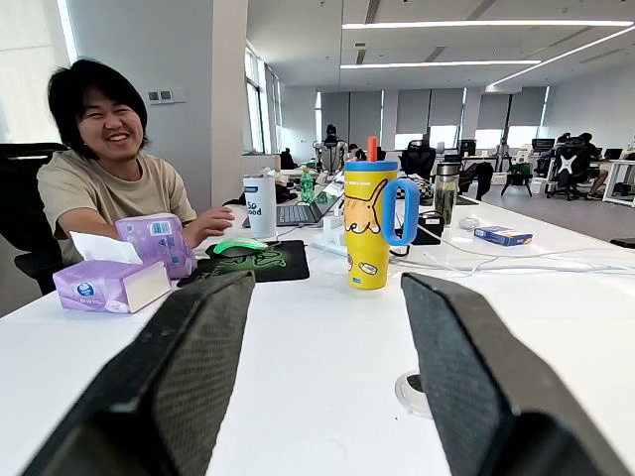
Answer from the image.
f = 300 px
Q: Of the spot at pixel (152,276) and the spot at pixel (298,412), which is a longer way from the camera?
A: The spot at pixel (152,276).
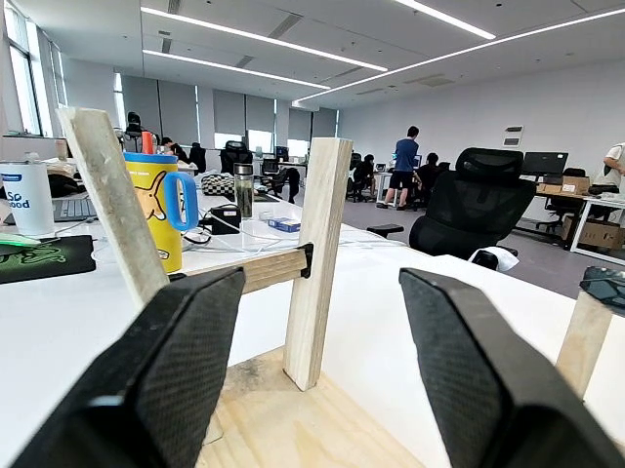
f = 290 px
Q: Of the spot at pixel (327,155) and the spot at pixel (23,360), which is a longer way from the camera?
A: The spot at pixel (23,360).
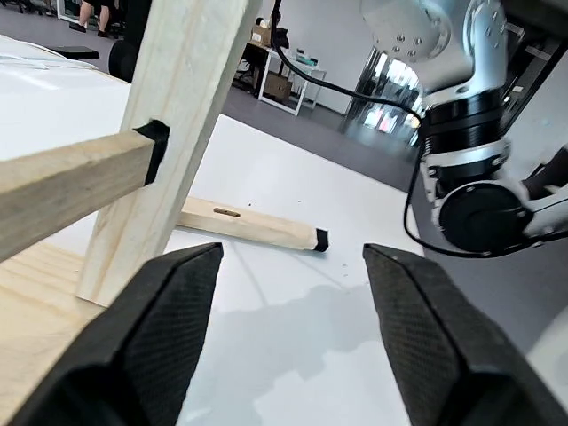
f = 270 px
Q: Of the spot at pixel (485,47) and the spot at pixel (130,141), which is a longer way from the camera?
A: The spot at pixel (485,47).
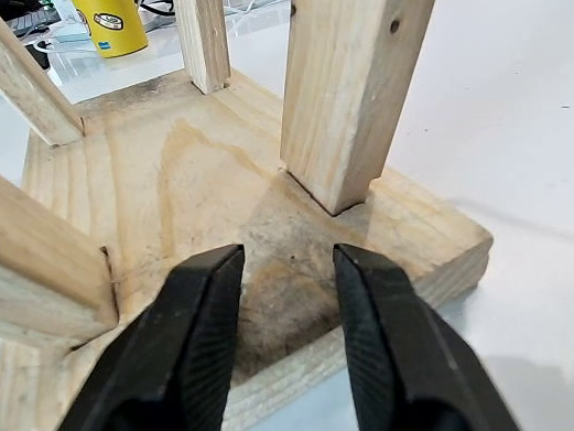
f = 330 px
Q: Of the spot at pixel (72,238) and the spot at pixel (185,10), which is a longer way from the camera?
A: The spot at pixel (185,10).
